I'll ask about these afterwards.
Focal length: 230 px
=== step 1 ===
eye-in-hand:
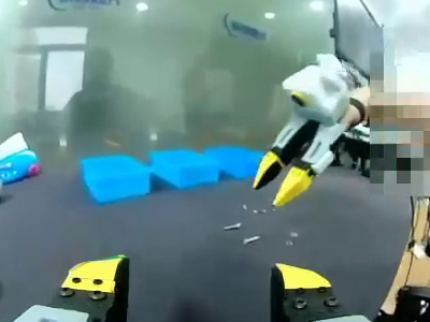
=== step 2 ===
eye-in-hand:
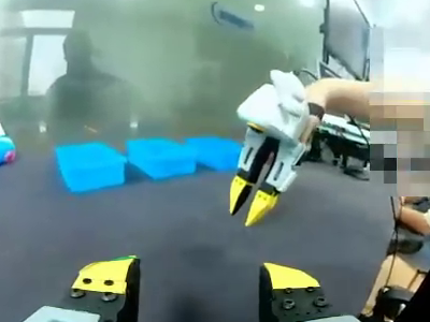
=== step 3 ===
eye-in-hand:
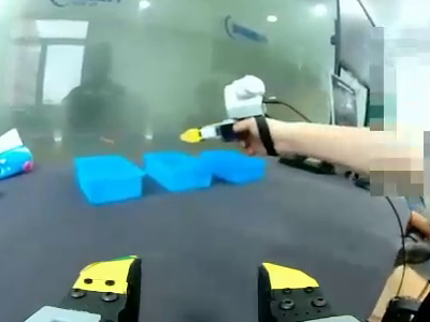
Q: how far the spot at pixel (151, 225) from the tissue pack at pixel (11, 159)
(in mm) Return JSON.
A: {"result_mm": 413}
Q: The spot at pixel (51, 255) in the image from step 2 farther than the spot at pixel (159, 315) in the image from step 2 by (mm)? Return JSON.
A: {"result_mm": 33}
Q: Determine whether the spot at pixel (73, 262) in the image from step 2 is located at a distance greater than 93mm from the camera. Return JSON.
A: {"result": true}
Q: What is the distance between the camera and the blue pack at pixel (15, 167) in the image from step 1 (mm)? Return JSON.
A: {"result_mm": 397}
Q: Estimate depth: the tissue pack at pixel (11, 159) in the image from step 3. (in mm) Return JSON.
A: {"result_mm": 388}
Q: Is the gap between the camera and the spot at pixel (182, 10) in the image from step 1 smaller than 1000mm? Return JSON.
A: {"result": true}
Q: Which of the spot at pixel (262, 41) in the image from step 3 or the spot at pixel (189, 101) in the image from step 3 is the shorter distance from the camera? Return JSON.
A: {"result": "spot at pixel (189, 101) in the image from step 3"}
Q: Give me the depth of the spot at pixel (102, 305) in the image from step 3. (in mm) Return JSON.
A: {"result_mm": 61}
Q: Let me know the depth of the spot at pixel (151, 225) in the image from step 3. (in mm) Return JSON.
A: {"result_mm": 330}
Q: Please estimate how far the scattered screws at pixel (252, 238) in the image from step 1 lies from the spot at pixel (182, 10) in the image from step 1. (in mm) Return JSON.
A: {"result_mm": 751}
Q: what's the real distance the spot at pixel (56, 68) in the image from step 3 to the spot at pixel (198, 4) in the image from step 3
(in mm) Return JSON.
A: {"result_mm": 527}
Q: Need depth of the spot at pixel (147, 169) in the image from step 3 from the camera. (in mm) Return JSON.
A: {"result_mm": 549}
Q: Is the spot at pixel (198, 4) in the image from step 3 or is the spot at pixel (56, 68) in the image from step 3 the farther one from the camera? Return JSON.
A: {"result": "spot at pixel (198, 4) in the image from step 3"}
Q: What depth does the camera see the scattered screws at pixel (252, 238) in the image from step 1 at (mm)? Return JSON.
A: {"result_mm": 296}
